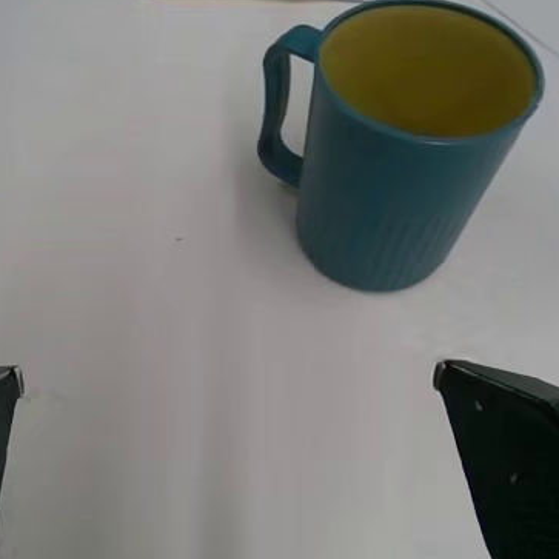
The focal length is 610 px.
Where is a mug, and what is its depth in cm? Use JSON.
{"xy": [421, 142], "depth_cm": 20.1}
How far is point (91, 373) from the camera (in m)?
0.256
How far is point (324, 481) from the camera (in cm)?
23.2
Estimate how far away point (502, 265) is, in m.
0.279
